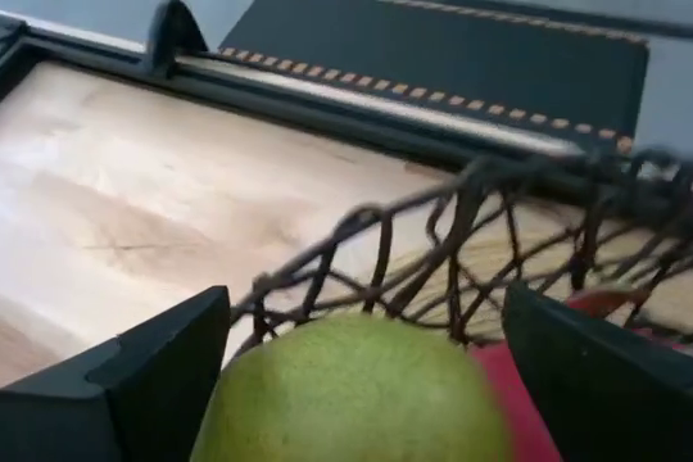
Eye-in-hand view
Which direction and how far sideways to align the fingertips with the green fruit at pixel [333, 384]? Answer in cm.
0.9 cm to the left.

